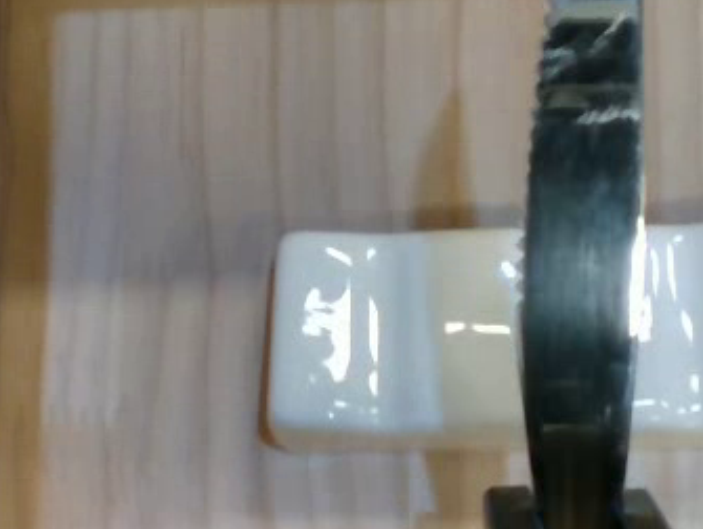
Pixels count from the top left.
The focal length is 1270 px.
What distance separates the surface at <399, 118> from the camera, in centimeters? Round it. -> approx. 28 cm
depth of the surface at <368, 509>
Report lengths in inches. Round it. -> approx. 10 in
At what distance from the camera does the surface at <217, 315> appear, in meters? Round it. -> approx. 0.27 m
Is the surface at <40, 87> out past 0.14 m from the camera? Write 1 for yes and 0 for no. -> 1
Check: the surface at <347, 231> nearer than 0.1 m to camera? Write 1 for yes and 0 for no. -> 0
